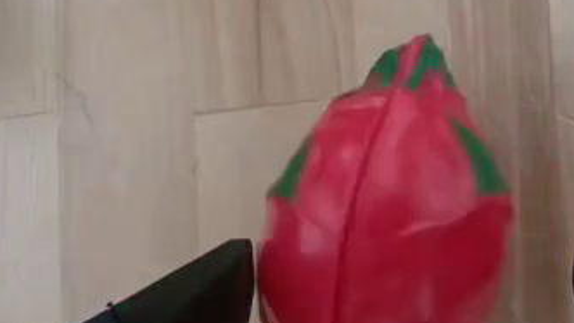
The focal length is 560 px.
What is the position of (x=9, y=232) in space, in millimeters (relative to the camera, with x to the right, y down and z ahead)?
(-84, 22, 183)

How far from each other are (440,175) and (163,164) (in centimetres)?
9.5

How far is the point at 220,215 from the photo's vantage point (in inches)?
6.04

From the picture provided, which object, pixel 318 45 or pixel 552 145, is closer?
pixel 552 145

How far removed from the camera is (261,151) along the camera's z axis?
149mm

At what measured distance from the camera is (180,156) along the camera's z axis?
0.522 ft

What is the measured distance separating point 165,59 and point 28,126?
52mm

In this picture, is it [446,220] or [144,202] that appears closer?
[446,220]

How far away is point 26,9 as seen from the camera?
18.4cm

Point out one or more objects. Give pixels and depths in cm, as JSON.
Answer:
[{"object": "red fruit", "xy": [382, 258], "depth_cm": 8.4}]

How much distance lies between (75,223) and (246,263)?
9.1 centimetres

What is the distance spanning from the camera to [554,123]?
120mm

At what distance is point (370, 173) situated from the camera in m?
0.09

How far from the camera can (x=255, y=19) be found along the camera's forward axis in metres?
0.15

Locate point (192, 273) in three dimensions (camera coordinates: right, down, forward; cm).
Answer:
(-1.4, 1.8, 9.0)

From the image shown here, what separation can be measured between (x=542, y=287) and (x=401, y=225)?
5.7 centimetres

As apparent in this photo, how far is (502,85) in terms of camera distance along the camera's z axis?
125 millimetres

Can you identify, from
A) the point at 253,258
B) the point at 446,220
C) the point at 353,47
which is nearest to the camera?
the point at 446,220
